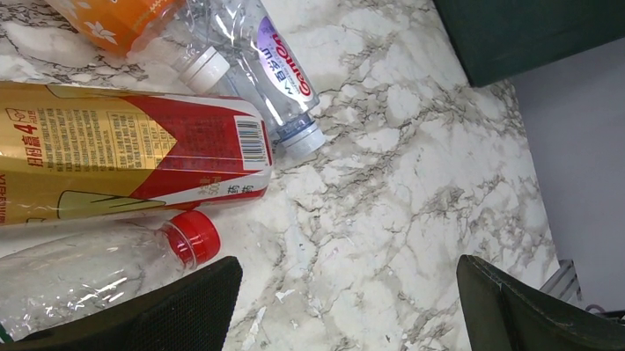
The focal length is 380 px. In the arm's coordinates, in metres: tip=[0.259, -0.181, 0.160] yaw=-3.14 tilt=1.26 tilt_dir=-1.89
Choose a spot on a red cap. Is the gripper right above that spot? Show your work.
Red cap: pixel (193, 223)
Going straight down, the gripper lands at: (193, 284)
Gap right in the image ≈ -0.020 m
Gap up in the image ≈ 0.030 m
Image right, in the arm's axes = (cos(yaw), sin(yaw)) = (cos(-3.14), sin(-3.14)) = (-1.000, -0.002)
Image up, in the arm's axes = (-sin(yaw), cos(yaw)) = (0.002, -1.000)
Move = gap right × image right + gap up × image up = -0.020 × (-1.000, -0.002) + 0.030 × (0.002, -1.000) = (0.020, -0.030) m
New position = tip + move = (0.259, -0.181) + (0.020, -0.030) = (0.279, -0.211) m
Length of the move = √(0.020² + (-0.030)²) = 0.036 m
Lined up (within 0.02 m)? 0.036 ≥ 0.02, so no
